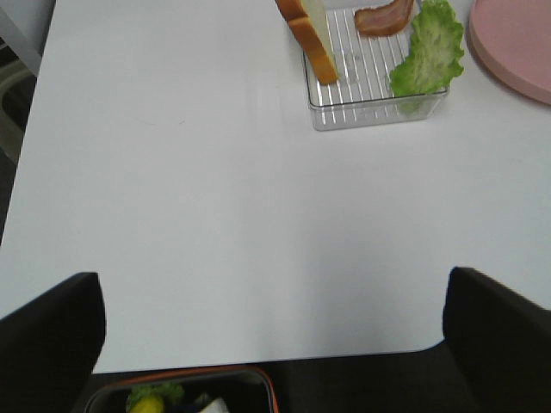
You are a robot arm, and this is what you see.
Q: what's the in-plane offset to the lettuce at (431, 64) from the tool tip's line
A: 15.9 centimetres to the right and 3.6 centimetres up
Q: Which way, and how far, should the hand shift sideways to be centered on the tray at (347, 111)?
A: 7.6 centimetres to the right
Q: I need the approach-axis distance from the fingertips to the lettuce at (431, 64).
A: about 33.0 centimetres
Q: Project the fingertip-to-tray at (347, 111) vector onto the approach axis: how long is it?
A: about 31.1 centimetres
